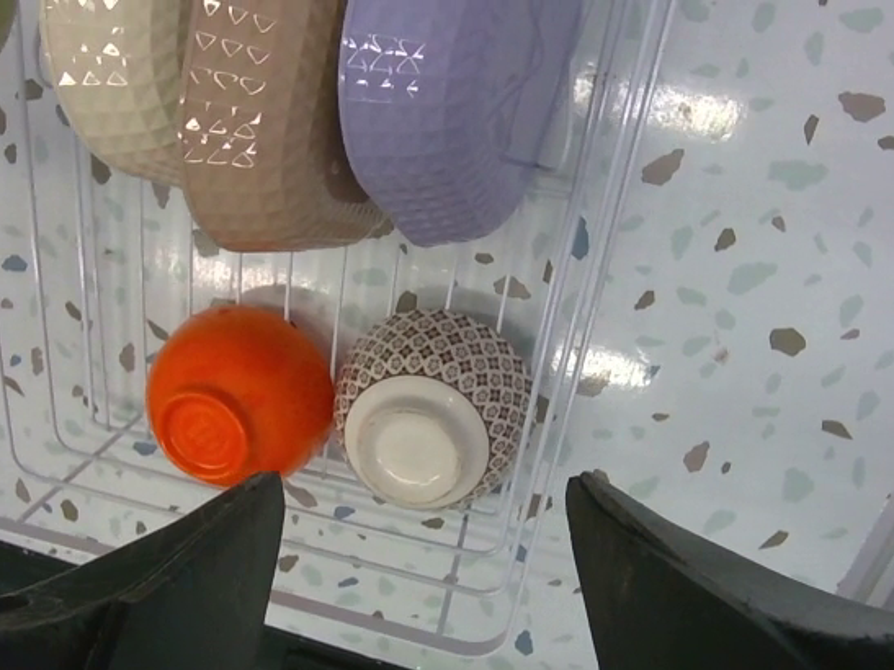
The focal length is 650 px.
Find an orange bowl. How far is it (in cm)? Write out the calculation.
Position in the image: (239, 391)
Edge pixels: (147, 412), (330, 373)
Size in the image = √((330 − 147)² + (412 − 373)²) = 187 px
True size ≈ 10.1 cm
Distance = focal length × true size / size in the image = 650 × 10.1 / 187 = 35.1 cm
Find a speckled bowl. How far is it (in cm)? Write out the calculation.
Position in the image: (432, 388)
Edge pixels: (407, 505), (451, 312)
Size in the image = √((451 − 407)² + (505 − 312)²) = 198 px
True size ≈ 10.1 cm
Distance = focal length × true size / size in the image = 650 × 10.1 / 198 = 33.2 cm
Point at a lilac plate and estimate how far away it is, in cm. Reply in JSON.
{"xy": [450, 82], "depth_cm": 19.3}
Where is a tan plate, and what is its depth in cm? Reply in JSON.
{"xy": [268, 178], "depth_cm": 20.5}
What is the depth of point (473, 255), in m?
0.357
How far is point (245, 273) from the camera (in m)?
0.388
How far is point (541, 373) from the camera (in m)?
0.370
